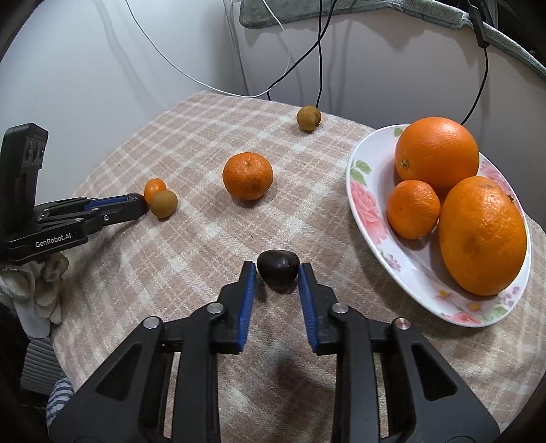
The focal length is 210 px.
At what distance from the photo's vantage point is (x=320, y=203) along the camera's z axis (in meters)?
0.161

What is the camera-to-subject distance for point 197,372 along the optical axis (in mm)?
44

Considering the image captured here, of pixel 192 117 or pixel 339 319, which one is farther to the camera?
pixel 192 117

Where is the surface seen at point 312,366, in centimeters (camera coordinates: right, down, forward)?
(2.1, 8.5, 9.5)

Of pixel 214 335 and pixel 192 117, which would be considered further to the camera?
pixel 192 117

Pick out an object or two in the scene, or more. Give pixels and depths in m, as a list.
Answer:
- brown fruit [307, 117]: 0.207 m
- flowered plate [367, 208]: 0.119 m
- tangerine [247, 174]: 0.150 m

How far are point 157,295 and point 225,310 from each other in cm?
8.9

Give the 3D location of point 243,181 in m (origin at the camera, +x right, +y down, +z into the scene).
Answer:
(-0.023, -0.025, 0.150)

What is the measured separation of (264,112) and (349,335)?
10.64 inches

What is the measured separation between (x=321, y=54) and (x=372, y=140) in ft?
0.928

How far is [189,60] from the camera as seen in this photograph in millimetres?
322

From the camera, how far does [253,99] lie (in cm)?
29.2

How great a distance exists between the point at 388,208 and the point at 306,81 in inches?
14.62

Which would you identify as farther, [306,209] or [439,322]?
[306,209]

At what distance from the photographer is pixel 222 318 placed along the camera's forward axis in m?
0.072

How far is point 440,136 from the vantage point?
0.330 feet

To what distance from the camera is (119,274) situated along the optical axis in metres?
0.142

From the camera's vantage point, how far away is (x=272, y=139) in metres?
0.219
